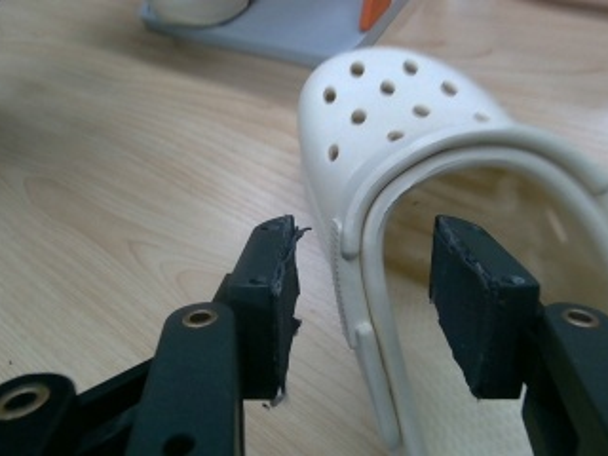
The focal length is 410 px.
front-most of the spot at [8, 316], the spot at [458, 303]: spot at [458, 303]
front-most of the spot at [470, 335], the spot at [449, 392]: spot at [470, 335]
front-most of the spot at [466, 437], the spot at [8, 84]: spot at [466, 437]
the spot at [449, 392] → the spot at [8, 316] length (centimetres): 25
the spot at [50, 215] depth estimate (centimetres): 30
